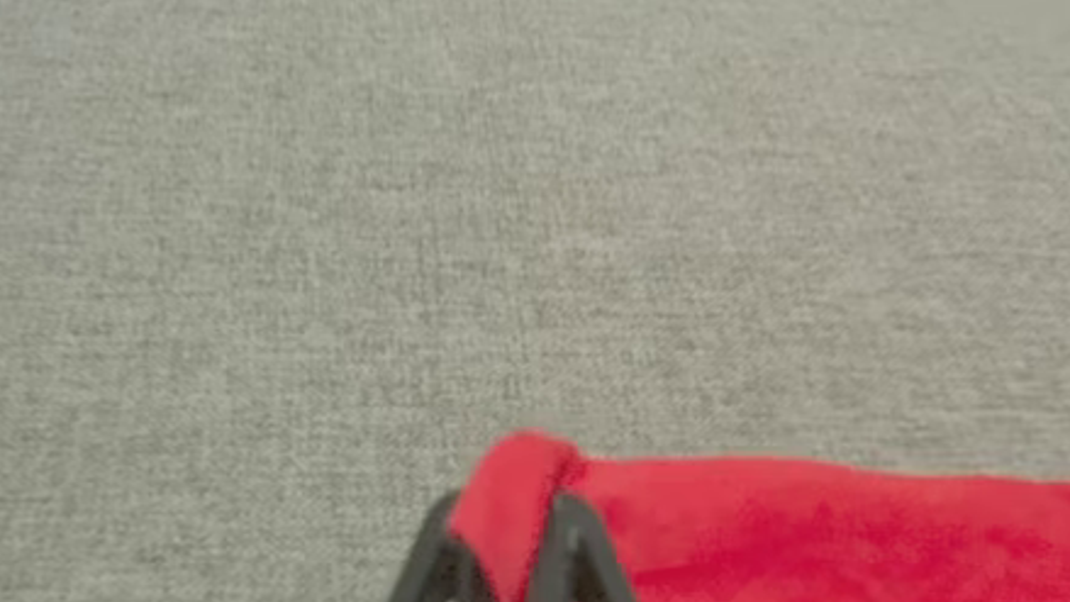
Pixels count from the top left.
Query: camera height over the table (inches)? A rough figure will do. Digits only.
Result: 5
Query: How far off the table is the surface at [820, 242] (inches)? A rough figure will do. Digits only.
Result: 0
